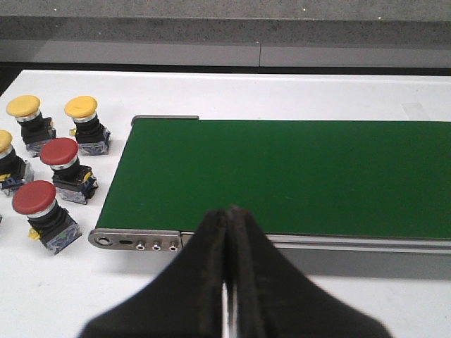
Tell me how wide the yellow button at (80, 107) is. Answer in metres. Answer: 0.036 m
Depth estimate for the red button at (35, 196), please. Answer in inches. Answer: 12.6 in
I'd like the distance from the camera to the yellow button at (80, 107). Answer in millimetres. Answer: 413 mm
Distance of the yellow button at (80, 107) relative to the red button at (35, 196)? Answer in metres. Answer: 0.132 m
